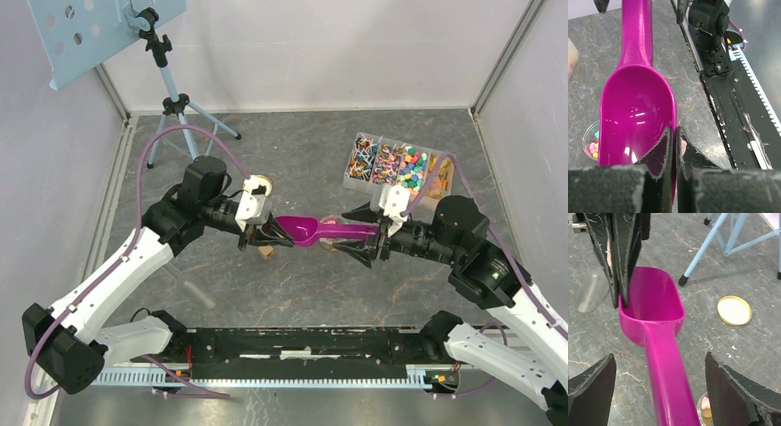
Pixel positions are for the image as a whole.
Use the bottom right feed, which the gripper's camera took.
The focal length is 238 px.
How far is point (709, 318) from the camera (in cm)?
56.5
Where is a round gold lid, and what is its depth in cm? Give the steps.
Location: (734, 310)
Edge pixels: (717, 310), (751, 310)
Apparent span = 751 - 717 = 34 px
Actual span ≈ 8.7 cm
Distance = focal length * actual span / apparent span = 238 * 8.7 / 34 = 60.9 cm
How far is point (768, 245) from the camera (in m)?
0.734
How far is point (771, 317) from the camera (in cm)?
58.9
